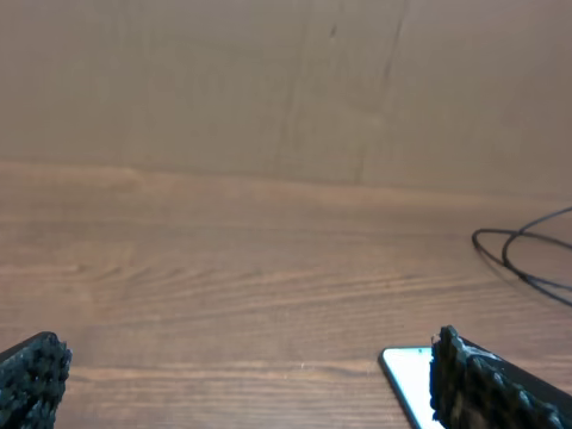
What is the distance between the camera and the surface at (524,341)? Use a full sentence. The range from the camera to the surface at (524,341) is 39.4 centimeters.
the camera and the surface at (57,174) more than 80 centimeters apart? No.
depth from camera for the surface at (95,92)
Use a full sentence. In camera coordinates, the surface at (95,92) has a depth of 52.8 centimeters.
